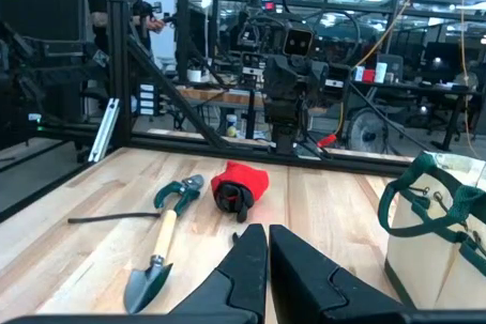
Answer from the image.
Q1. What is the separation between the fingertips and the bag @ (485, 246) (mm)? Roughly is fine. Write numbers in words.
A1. Two hundred twenty-nine millimetres

